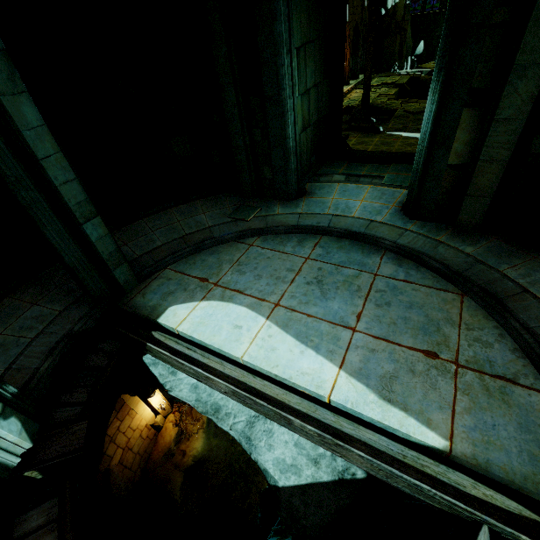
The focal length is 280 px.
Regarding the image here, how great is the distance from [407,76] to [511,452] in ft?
112

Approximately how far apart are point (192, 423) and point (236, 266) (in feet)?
34.9

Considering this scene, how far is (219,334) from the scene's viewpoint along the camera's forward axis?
214 inches

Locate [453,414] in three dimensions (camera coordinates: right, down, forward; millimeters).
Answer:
(2561, 2015, 3936)

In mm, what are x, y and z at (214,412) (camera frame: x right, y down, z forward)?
(-1259, 3207, 6303)

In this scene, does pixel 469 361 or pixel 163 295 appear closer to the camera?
pixel 469 361

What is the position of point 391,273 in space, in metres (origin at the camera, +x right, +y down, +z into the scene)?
(2.64, 0.07, 6.14)

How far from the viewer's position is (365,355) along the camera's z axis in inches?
187

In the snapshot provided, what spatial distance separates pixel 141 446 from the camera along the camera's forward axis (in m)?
12.0

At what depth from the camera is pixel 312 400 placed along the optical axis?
447 centimetres

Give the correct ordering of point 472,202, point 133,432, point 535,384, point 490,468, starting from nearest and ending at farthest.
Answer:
point 490,468
point 535,384
point 472,202
point 133,432

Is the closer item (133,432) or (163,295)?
(163,295)

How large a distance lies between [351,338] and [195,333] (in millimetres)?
2958

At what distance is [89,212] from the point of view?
5405 millimetres

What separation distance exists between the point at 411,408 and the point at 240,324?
10.4 feet

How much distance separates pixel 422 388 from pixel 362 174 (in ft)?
25.3

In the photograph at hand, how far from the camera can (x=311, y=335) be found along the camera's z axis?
17.0 feet

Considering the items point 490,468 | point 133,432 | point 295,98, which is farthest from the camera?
point 133,432

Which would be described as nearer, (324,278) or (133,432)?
(324,278)

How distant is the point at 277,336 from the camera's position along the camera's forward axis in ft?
17.3

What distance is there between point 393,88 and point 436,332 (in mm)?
29151

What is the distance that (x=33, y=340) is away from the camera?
582cm

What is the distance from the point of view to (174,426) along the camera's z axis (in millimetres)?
13044
